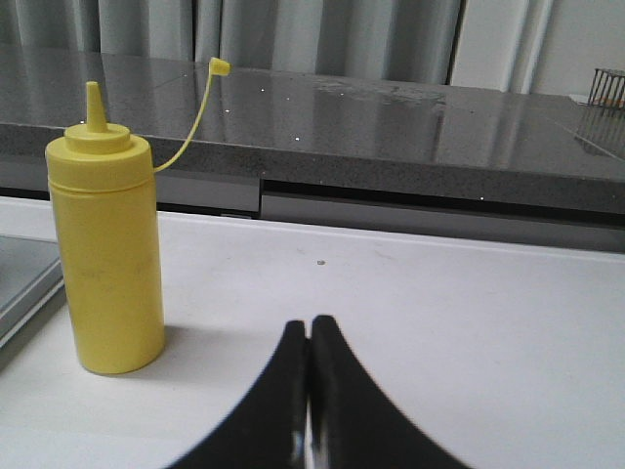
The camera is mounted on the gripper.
1. Less than 1 m from the camera: is that where the spot at pixel x=548, y=244 is? Yes or no?
yes
2. What distance is there between the spot at pixel x=549, y=177 and the spot at pixel x=180, y=132?
approximately 0.434 m
3. Does the spot at pixel x=180, y=132 lie farther from the camera than the spot at pixel x=588, y=357? Yes or no?
yes
4. For the spot at pixel x=277, y=53 and the spot at pixel x=562, y=342, which is farther from the camera?
the spot at pixel x=277, y=53
5. Does the spot at pixel x=549, y=177 appear closer to the camera than the spot at pixel x=64, y=211 in this picture? Yes or no?
no
6. Estimate the real-world distance between the spot at pixel x=277, y=53 and the spot at pixel x=562, y=342.
approximately 0.942 m
